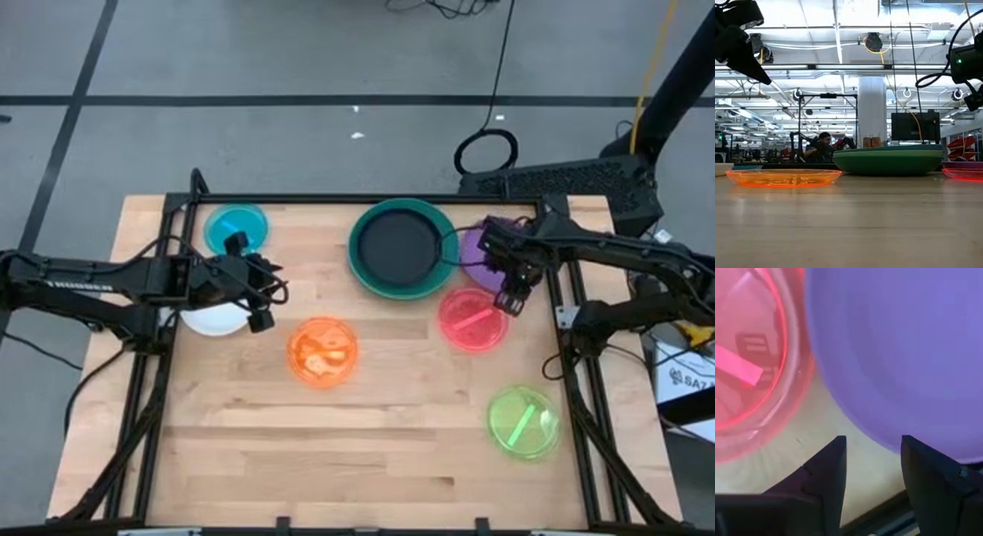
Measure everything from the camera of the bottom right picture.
What's the spacing between the jaw tips and the purple plate at <946, 350>?
Answer:
Approx. 87 millimetres
